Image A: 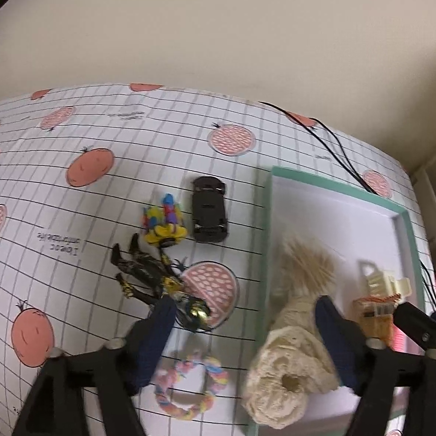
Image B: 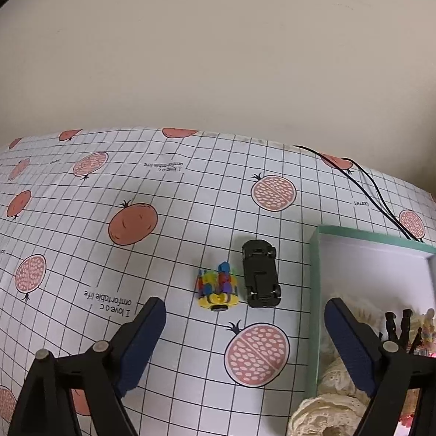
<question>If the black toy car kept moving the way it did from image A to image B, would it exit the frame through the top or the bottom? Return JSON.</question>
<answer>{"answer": "the bottom"}</answer>
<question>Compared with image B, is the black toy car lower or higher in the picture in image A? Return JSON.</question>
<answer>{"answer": "higher"}</answer>
